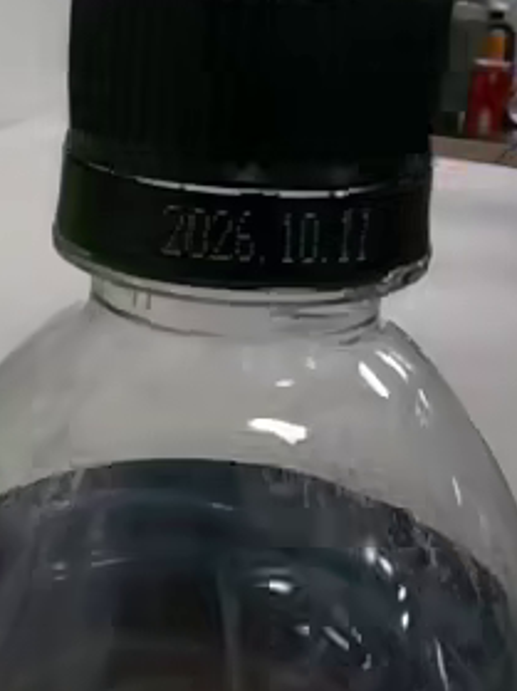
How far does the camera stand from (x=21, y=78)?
877mm

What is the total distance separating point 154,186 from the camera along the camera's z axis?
0.07 m

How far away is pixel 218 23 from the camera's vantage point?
70 mm

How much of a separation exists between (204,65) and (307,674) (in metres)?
0.05

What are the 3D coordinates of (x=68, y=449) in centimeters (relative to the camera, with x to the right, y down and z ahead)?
(-1.7, 0.9, 8.3)

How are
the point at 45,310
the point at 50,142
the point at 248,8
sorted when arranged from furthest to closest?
1. the point at 50,142
2. the point at 45,310
3. the point at 248,8

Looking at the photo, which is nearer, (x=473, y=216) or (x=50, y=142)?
(x=473, y=216)

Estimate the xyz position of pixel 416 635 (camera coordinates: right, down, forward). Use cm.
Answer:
(1.4, 2.5, 8.5)

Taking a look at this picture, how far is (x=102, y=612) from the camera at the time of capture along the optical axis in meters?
0.08

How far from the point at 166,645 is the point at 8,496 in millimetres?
19

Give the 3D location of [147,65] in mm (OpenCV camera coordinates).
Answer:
(-8, -20, 73)

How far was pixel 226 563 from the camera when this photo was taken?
80 mm

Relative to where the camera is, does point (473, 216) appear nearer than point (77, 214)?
No

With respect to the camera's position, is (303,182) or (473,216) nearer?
(303,182)

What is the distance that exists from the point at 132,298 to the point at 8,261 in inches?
19.58

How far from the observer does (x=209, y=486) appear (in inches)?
3.19

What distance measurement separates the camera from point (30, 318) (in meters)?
0.48

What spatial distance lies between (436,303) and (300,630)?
48.2cm

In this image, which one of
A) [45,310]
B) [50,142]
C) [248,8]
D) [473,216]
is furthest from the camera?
[50,142]

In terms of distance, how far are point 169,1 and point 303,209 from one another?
0.02m

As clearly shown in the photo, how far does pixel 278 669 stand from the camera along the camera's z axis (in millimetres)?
79

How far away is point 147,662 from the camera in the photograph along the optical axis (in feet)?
0.26

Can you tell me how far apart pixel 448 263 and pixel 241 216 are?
55.9cm
